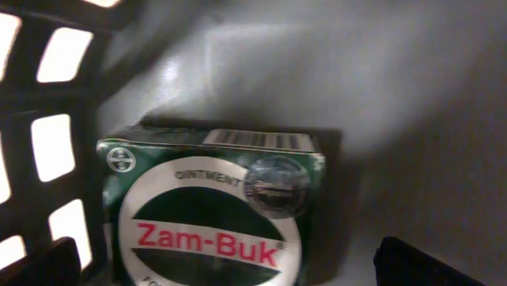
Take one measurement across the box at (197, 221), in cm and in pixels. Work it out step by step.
Real size: about 6.3 cm
Edges: (109, 221), (310, 223)
Apparent size = sqrt((310 - 109)^2 + (223 - 221)^2) = 201 px
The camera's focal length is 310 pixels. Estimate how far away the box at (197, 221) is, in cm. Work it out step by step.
Depth = focal length * real size / apparent size = 310 * 6.3 / 201 = 9.7 cm
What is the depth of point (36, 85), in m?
0.083
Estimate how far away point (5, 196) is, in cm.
8.2
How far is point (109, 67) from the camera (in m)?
0.102
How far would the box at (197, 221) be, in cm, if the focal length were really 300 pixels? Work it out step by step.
Depth = focal length * real size / apparent size = 300 * 6.3 / 201 = 9.4 cm
